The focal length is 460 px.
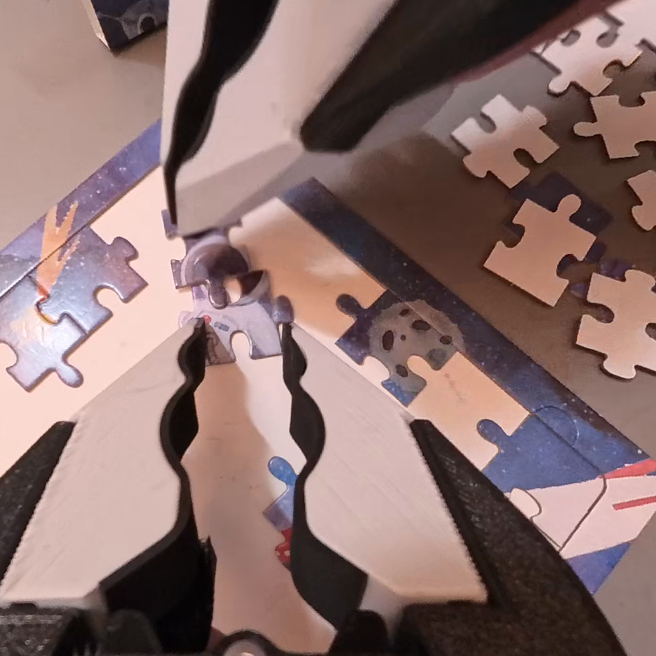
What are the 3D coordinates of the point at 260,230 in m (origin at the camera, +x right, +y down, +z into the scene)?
(-0.027, -0.033, 0.167)

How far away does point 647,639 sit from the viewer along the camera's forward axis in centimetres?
14.6

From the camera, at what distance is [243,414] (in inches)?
5.71

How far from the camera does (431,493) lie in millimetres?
80

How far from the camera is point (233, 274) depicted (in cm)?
16.0

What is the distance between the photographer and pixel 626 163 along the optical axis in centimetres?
20.1

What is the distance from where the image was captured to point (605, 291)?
17.8 cm

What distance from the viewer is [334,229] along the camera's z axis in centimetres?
17.2

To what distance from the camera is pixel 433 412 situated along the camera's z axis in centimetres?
15.7

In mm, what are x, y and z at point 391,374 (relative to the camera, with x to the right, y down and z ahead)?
(19, 17, 158)

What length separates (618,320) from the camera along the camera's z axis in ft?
0.578
